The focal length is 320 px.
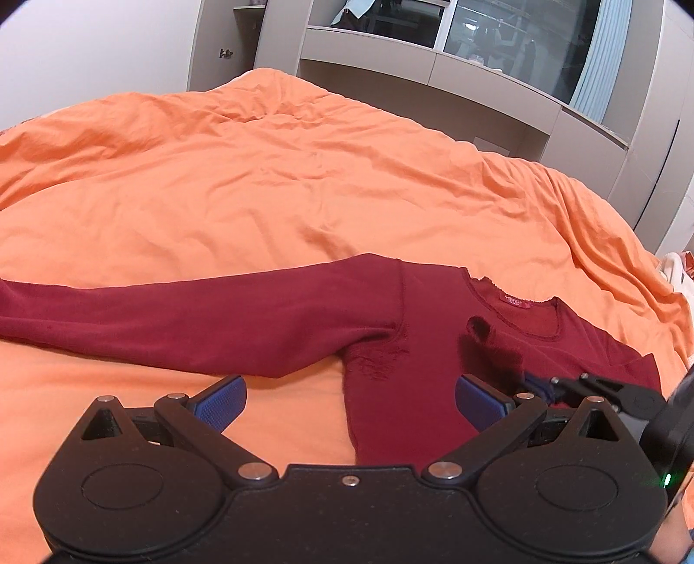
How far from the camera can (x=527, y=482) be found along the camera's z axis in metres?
0.051

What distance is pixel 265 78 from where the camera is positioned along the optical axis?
0.897 meters

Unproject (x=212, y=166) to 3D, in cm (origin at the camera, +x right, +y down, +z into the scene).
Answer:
(-25.6, -24.6, 52.3)

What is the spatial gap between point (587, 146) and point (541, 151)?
282 mm

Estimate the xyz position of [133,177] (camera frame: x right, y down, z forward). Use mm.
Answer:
(-371, -209, 432)

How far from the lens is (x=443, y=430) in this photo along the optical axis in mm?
250

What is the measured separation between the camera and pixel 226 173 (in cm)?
51.8

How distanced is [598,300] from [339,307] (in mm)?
540

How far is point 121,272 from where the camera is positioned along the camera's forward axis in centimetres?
28.9

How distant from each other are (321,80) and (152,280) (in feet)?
5.800

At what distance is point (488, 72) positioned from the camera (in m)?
1.190

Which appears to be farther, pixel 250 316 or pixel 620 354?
pixel 620 354

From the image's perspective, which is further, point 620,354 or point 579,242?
point 579,242

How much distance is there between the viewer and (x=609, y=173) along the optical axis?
124.6 centimetres

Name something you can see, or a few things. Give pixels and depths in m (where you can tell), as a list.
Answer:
- dark window (498,39)
- orange duvet (282,173): 0.603 m
- pale garment (676,269)

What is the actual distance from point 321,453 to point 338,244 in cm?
26.7

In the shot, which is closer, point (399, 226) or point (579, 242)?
point (399, 226)

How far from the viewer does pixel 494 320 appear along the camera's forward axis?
368 mm
